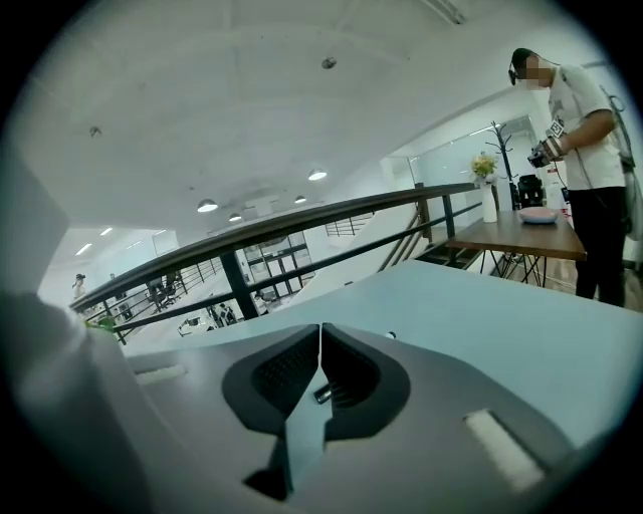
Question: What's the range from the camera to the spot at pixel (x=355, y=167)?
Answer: 403.6cm

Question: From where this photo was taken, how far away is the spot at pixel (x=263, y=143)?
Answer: 330.9cm

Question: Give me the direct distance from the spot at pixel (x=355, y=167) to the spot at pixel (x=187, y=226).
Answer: 570.3cm

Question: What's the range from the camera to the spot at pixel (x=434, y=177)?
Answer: 350.4cm

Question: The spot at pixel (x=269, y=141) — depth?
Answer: 330.3cm

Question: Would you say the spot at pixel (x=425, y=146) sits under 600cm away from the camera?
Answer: Yes

